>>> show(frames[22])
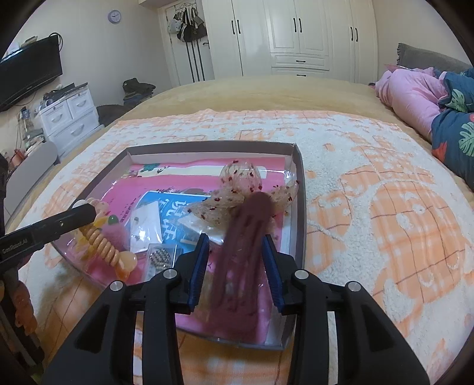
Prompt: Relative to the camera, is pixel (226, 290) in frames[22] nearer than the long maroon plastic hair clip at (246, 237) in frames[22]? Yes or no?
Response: yes

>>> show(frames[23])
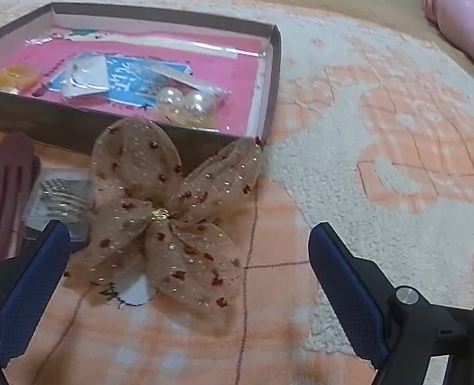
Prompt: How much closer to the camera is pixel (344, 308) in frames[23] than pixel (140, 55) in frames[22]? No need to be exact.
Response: 1693mm

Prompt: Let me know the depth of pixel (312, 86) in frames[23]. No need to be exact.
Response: 308mm

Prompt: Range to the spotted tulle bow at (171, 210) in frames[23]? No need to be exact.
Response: 156mm

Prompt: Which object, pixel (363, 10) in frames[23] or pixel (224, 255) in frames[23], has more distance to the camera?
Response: pixel (363, 10) in frames[23]

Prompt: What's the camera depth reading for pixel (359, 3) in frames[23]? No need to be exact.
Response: 762mm

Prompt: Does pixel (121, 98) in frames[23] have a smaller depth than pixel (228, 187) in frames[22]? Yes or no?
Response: no

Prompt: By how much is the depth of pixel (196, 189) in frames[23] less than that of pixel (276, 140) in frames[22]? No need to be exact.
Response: 134mm

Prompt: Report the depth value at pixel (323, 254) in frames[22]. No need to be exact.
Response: 143mm

